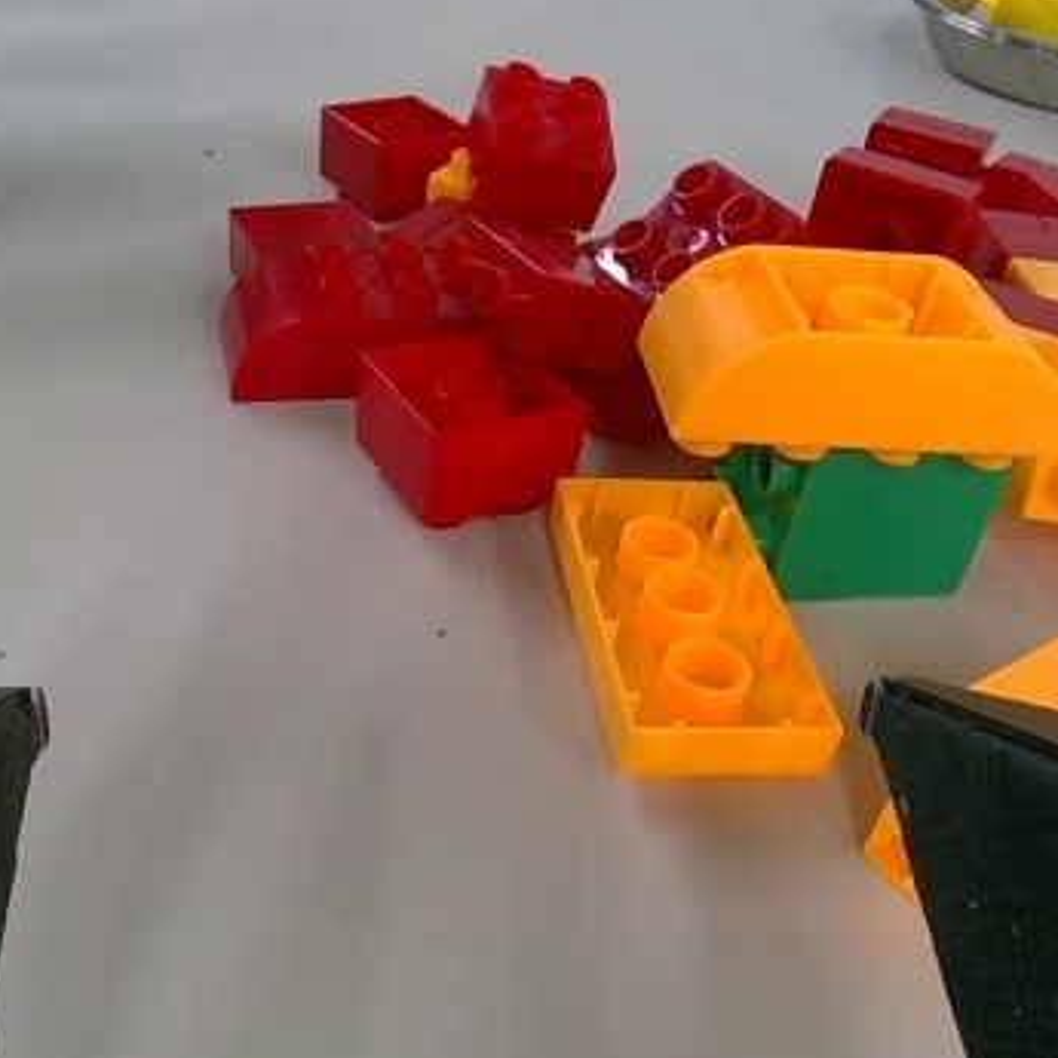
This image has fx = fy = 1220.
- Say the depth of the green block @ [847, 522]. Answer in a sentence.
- The green block @ [847, 522] has a depth from the camera of 0.201 meters.
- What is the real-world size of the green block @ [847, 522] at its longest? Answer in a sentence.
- In real life, the green block @ [847, 522] is about 0.042 meters long.
